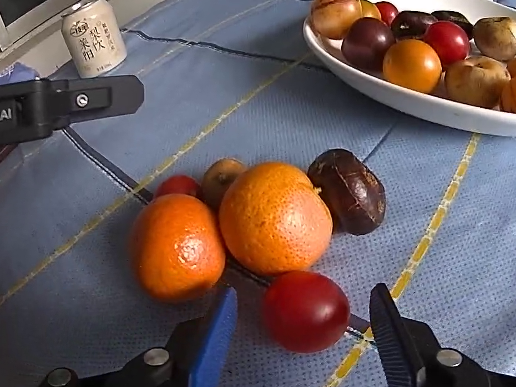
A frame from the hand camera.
Operator: How wide do my fingers need to spread to hold the red fruit near (305,311) (cm)?
Robot: 3 centimetres.
Operator: How far away does the small tan fruit near (222,175) sit from the point where this was shot?
(1) 16 centimetres
(2) 32 centimetres
Robot: 1
Operator: Is it the dark brown fruit near (350,191) or the red fruit near (305,311) that's closer to the camera?
(1) the dark brown fruit
(2) the red fruit
Robot: 2
Operator: Determine the distance from the small tan fruit near (222,175) to the dark brown fruit near (350,191).
(1) 6 centimetres
(2) 11 centimetres
Robot: 1
